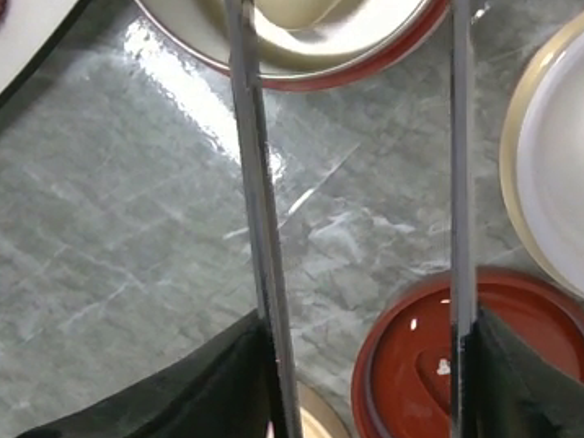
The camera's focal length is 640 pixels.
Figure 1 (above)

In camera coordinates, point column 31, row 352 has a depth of 0.348 meters.
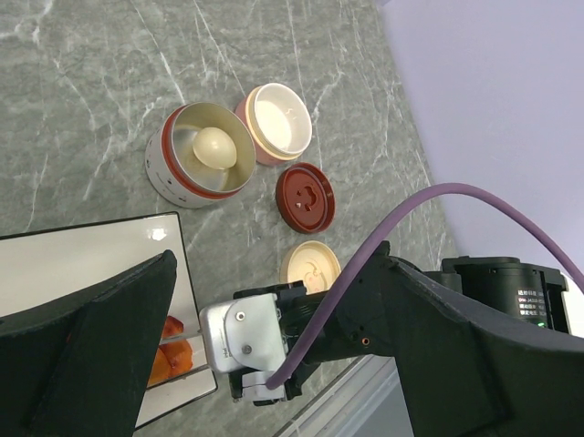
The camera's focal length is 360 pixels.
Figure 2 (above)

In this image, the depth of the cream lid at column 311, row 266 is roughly 0.572 meters.
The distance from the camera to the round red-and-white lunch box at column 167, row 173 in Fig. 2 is 0.387 meters.
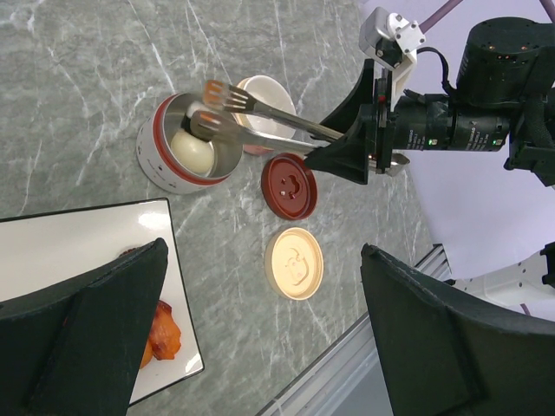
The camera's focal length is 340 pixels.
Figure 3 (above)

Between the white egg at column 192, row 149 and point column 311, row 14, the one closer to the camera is the white egg at column 192, row 149.
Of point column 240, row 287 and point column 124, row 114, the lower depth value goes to point column 124, row 114.
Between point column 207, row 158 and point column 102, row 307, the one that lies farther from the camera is point column 207, row 158.
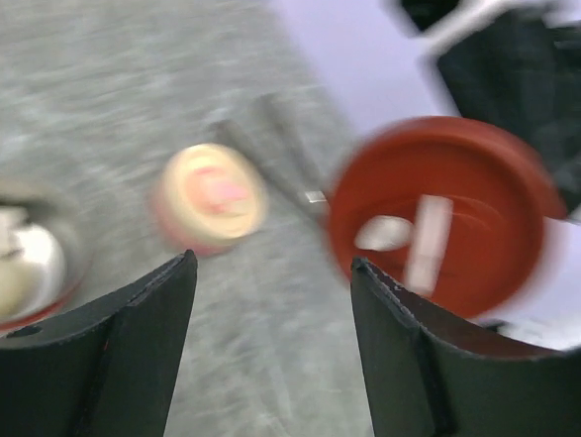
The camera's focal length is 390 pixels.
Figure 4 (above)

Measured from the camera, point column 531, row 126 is 0.198 meters away.
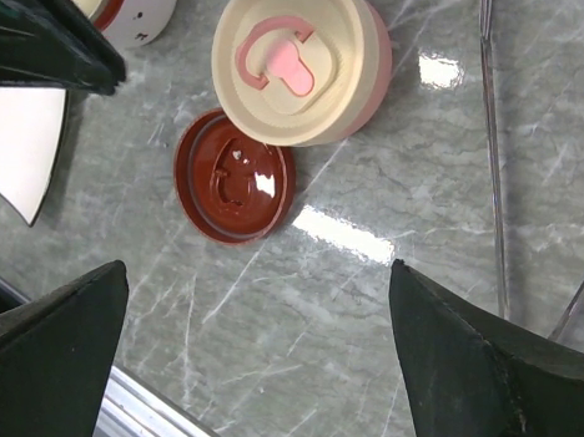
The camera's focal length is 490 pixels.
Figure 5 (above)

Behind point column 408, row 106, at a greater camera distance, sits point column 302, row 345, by 0.070 meters.
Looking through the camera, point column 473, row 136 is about 0.332 meters away.
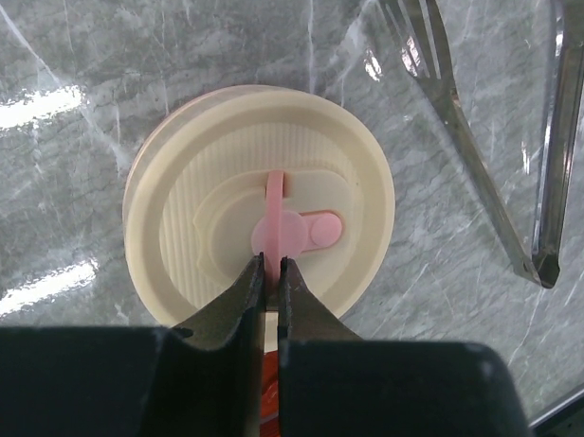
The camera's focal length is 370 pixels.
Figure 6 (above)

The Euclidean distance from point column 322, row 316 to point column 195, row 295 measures 0.085 meters.
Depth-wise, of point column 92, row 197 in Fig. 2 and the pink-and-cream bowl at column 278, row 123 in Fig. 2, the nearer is point column 92, row 197 in Fig. 2.
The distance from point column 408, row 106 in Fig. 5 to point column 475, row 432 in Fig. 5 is 0.293 meters.
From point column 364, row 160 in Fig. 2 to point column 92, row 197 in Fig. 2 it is 0.514 meters.
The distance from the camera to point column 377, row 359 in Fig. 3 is 0.676 meters.
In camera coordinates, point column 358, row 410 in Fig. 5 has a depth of 0.402 meters.
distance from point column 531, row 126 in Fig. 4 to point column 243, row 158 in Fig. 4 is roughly 0.424 meters
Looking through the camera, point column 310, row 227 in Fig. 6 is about 0.154 meters away.
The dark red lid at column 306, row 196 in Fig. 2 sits 0.591 meters from the camera.
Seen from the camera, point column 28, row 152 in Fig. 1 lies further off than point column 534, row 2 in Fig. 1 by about 0.074 meters.
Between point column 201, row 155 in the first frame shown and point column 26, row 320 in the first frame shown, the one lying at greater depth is point column 26, row 320 in the first frame shown.
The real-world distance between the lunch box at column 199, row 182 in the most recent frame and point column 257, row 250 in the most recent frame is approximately 0.036 meters.
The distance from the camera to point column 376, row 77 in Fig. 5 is 0.315 meters.
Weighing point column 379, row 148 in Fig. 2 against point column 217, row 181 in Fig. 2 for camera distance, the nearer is point column 217, row 181 in Fig. 2.
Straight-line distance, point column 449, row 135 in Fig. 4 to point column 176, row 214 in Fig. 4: 0.290 meters.
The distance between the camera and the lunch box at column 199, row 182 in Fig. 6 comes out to 0.138 meters.
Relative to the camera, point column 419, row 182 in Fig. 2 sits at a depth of 0.868 meters.
